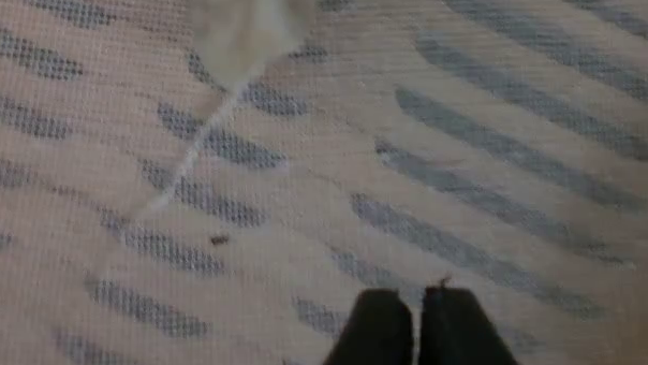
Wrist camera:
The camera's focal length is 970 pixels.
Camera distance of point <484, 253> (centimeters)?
about 23.3 cm
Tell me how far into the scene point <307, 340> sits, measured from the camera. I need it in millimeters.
about 228 mm
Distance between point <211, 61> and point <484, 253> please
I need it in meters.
about 0.080 m
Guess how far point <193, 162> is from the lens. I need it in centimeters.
about 22.9 cm
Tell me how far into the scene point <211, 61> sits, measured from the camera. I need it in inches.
about 9.1 in
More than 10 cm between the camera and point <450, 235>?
yes
